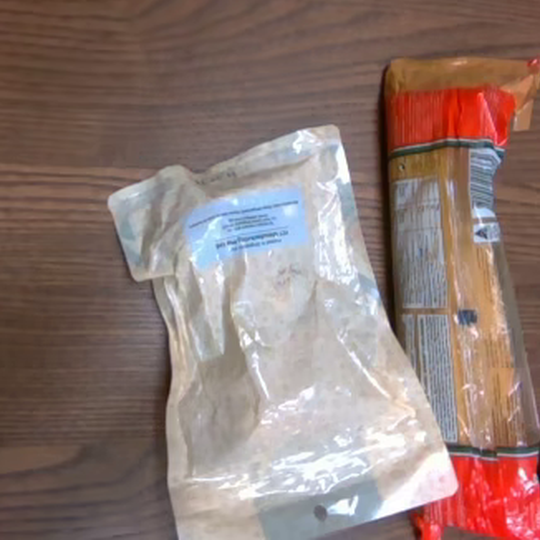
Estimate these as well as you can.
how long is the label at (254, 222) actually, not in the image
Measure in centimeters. 7.2cm
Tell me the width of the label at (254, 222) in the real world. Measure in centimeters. 3.2cm
